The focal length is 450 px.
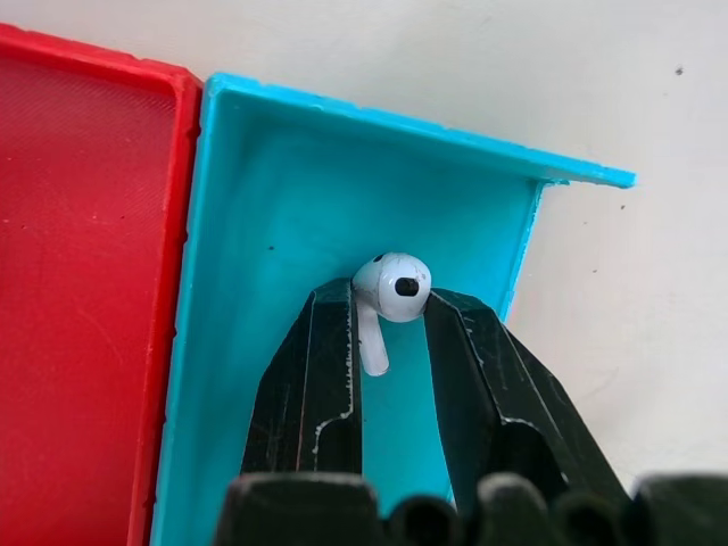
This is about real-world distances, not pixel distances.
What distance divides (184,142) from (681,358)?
136 mm

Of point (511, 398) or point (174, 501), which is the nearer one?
point (511, 398)

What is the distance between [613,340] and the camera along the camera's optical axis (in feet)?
0.391

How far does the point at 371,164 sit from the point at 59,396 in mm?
86

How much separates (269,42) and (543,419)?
0.278ft

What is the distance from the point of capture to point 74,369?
3.90 inches

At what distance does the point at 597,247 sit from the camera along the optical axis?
11.2 cm

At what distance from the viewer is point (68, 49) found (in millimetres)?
78

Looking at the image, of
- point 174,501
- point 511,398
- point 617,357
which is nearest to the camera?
point 511,398

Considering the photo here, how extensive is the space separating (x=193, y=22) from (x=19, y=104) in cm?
3.6

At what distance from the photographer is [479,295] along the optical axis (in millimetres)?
109

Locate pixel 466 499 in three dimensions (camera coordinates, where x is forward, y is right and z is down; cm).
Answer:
(6.8, 1.6, 3.5)

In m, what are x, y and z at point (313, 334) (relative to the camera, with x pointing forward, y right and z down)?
(0.074, -0.007, 0.010)

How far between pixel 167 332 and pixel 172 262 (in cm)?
1.2

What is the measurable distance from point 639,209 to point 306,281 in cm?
8.4

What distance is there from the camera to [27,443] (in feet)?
0.333

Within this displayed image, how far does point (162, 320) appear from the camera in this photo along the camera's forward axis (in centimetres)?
7.3

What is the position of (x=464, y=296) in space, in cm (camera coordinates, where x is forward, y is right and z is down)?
(9.2, 2.2, 0.5)

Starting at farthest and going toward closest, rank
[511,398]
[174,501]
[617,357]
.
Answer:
[617,357]
[174,501]
[511,398]

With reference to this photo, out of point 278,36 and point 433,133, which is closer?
point 433,133

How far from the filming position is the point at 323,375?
0.065 metres

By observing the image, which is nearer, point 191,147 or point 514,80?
point 191,147

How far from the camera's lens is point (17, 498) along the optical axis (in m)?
0.105
